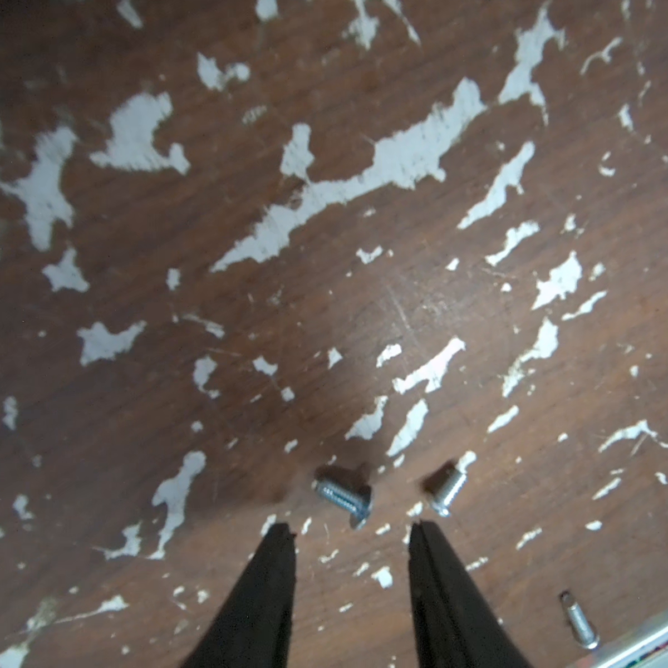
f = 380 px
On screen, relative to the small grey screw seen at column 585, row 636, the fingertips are higher.
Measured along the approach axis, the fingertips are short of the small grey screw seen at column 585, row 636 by 2 cm.
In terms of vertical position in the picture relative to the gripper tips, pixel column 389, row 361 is further up.
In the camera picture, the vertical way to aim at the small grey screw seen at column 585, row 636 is down.
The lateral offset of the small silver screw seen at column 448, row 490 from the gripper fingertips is 3 cm right.
